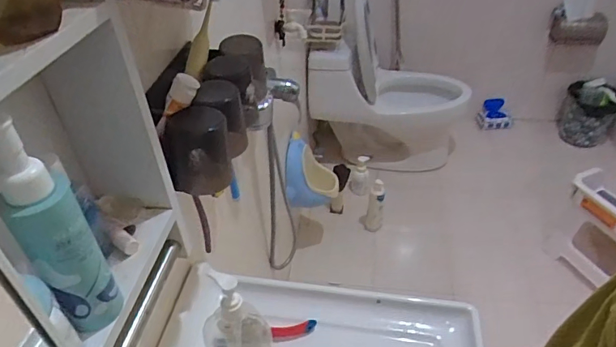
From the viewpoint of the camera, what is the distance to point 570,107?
2159mm

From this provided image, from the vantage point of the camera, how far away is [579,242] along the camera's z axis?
1688 mm

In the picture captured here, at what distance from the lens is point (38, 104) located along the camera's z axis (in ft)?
1.286

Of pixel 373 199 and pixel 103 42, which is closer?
pixel 103 42

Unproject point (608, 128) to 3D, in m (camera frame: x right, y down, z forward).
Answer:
(1.390, -0.208, 2.092)

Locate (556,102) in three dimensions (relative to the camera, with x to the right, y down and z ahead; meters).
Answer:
(1.301, -0.371, 2.368)

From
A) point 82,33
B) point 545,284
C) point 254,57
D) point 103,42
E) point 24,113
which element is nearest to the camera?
point 82,33

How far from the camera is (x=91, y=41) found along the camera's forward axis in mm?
351

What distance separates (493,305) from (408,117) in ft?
2.718

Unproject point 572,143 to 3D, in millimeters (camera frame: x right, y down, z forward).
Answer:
(1292, -144, 2206)

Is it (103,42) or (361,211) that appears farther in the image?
(361,211)

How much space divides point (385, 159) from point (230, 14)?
1.124 meters

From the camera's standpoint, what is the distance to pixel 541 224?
1.772 meters

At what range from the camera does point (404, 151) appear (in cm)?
210.7

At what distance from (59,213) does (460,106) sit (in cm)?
193.7

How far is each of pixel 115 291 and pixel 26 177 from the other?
5.15 inches

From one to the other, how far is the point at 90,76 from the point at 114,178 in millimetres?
110

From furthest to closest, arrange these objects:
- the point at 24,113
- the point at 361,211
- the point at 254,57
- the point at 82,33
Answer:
1. the point at 361,211
2. the point at 254,57
3. the point at 24,113
4. the point at 82,33

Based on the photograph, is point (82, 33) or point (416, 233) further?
point (416, 233)

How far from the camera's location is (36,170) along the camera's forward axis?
0.285 metres

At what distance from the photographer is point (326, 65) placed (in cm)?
179.8

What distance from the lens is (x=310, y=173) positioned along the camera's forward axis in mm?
1641

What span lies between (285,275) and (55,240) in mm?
1166
